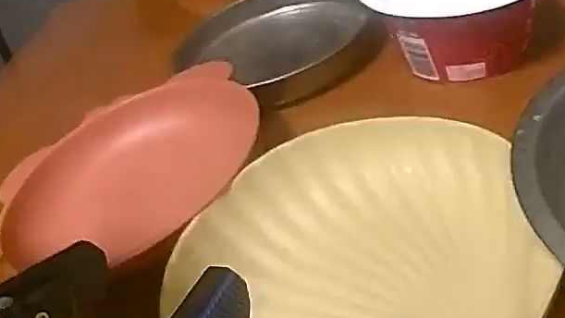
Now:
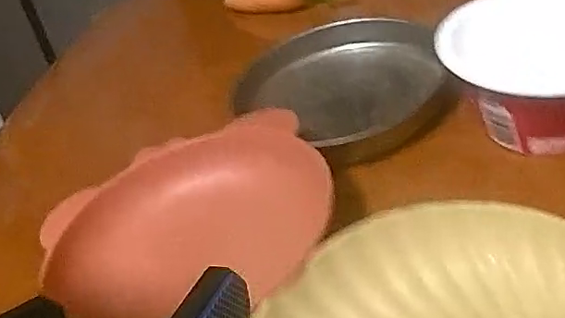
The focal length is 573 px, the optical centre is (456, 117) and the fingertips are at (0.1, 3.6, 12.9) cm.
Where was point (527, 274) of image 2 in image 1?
[442, 180]
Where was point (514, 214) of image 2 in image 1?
[424, 123]
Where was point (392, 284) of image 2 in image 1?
[312, 196]
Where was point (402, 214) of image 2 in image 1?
[321, 132]
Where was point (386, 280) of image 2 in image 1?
[307, 193]
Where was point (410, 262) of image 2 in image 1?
[328, 174]
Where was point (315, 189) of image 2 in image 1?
[245, 122]
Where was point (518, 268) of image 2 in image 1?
[433, 175]
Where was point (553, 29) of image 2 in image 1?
out of view
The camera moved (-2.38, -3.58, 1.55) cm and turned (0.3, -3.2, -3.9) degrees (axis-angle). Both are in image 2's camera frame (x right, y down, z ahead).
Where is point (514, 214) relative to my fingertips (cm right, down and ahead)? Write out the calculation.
In image 1: (424, 123)
Lens distortion: small
Corrected for the turn = (424, 123) rotated by (-0.3, 3.2, 3.9) degrees = (456, 125)
Disparity in y = 125 - 214 = -89 px
Pixels from centre = 125 - 117 = 8 px
Depth = (focal length × move down - pixels from centre × move ahead) / disparity = (573 × (-3.58) - 8 × 1.55) / (-89) = (-2051.34 - 12.4) / (-89) = -2063.74 / (-89) = 23.2 cm
Right of the camera = (x - centre x) × depth / focal length = (514 - 456) × 23.2 / 573 = 2.3 cm
Down from the camera = (y - centre y) × depth / focal length = (214 - 117) × 23.2 / 573 = 3.9 cm
From the fingertips = (right, down, depth) - fingertips = (2.3, 3.9, 23.2) - (0.1, 3.6, 12.9) = (2.2, 0.3, 10.3) cm
Between the fingers? no
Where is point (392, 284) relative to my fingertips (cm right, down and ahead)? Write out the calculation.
In image 1: (312, 196)
Lens distortion: small
Corrected for the turn = (312, 196) rotated by (-0.3, 3.2, 3.9) degrees = (340, 189)
Disparity in y = 189 - 284 = -95 px
Pixels from centre = 189 - 117 = 72 px
Depth = (focal length × move down - pixels from centre × move ahead) / disparity = (573 × (-3.58) - 72 × 1.55) / (-95) = (-2051.34 - 111.6) / (-95) = -2162.94 / (-95) = 22.8 cm
Right of the camera ≈ -2.6 cm
Down from the camera ≈ 6.8 cm
From the fingertips = (right, down, depth) - fingertips = (-2.6, 6.8, 22.8) - (0.1, 3.6, 12.9) = (-2.7, 3.2, 9.9) cm
Between the fingers? no
